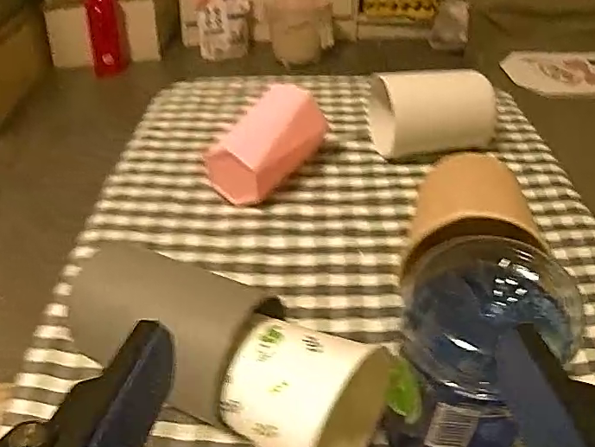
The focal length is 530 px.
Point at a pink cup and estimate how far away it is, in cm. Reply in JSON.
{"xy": [279, 131], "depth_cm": 39.7}
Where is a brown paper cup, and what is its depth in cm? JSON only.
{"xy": [466, 197], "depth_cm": 27.8}
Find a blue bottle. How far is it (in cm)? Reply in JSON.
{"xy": [447, 420], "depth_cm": 18.6}
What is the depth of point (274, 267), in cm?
34.7
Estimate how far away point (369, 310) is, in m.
0.317
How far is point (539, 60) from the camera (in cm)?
117.9
